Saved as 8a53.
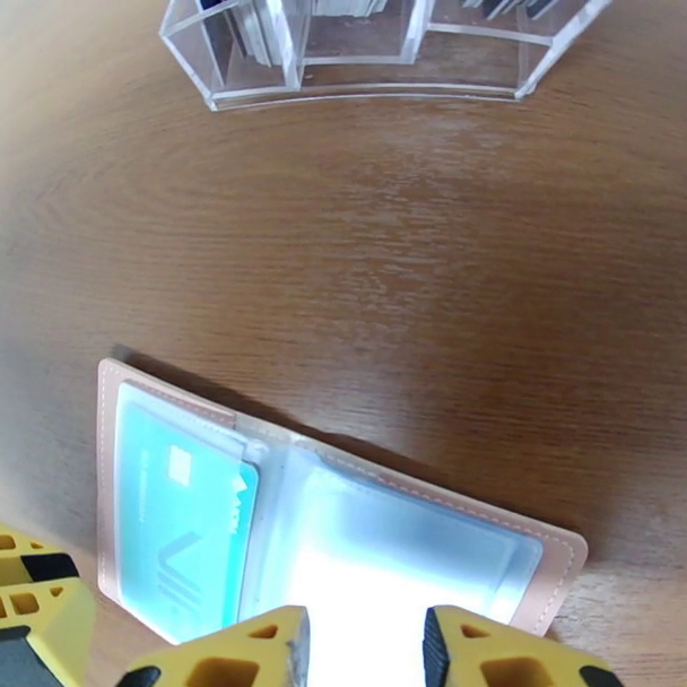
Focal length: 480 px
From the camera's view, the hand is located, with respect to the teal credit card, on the right.
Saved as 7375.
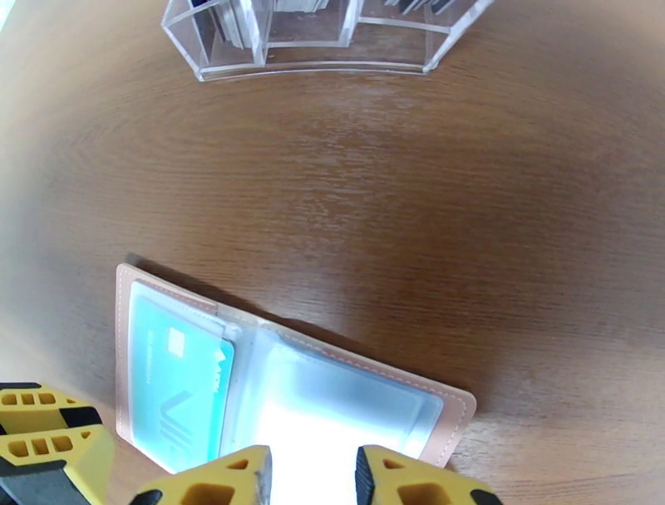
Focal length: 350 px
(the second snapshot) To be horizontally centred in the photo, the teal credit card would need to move right.
